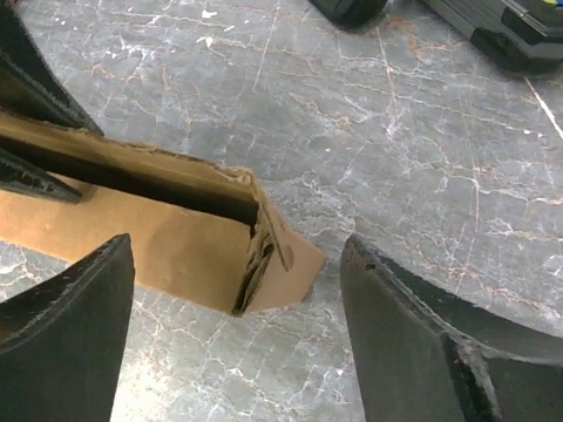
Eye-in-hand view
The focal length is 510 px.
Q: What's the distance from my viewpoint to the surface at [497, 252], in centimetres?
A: 28.3 centimetres
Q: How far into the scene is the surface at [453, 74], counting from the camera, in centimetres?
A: 32.2 centimetres
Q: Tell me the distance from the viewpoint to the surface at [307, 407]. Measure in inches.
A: 10.5 inches
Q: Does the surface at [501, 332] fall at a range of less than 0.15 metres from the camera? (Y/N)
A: Y
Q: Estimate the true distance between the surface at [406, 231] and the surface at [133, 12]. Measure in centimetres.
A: 25.8 centimetres
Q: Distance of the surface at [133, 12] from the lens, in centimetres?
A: 37.3 centimetres
